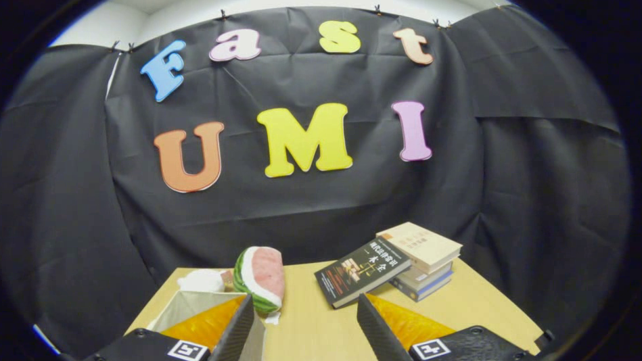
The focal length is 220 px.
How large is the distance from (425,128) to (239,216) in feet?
3.07

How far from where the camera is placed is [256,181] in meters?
0.85

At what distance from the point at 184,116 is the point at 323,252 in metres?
0.94

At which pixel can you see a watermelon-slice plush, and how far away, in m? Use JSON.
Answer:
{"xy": [261, 278], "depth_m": 0.518}

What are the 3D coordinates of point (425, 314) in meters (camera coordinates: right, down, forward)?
(0.289, 0.398, 0.426)

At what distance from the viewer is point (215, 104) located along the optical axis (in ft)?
2.62

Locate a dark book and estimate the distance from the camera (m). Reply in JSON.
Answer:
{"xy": [362, 270], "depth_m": 0.575}

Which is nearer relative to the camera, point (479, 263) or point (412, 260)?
point (412, 260)

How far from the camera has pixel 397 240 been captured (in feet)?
2.20

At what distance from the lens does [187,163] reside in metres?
0.80

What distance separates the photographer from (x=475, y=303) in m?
0.40

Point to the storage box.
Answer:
(247, 354)

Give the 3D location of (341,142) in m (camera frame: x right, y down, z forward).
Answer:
(0.083, -0.177, 0.877)

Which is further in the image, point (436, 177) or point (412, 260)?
point (436, 177)

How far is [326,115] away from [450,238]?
37.01 inches

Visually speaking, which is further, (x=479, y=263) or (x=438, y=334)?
(x=479, y=263)

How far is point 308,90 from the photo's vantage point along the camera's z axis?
82.6 centimetres

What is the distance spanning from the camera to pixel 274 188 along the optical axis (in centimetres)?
86.5

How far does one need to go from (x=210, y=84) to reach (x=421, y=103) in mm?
952

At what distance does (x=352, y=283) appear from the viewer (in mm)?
542
